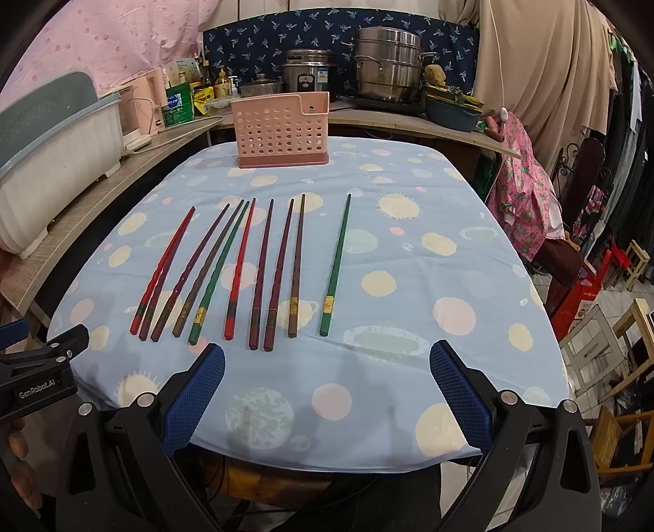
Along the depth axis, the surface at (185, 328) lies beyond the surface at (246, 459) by 2.7 inches.
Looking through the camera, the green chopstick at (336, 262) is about 10.7 inches away.
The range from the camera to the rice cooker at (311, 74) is 30.7 inches.
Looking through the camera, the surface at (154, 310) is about 8.8 inches away.
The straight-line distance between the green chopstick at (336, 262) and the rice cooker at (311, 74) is 37.1 inches.
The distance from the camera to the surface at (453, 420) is 6.1 inches.
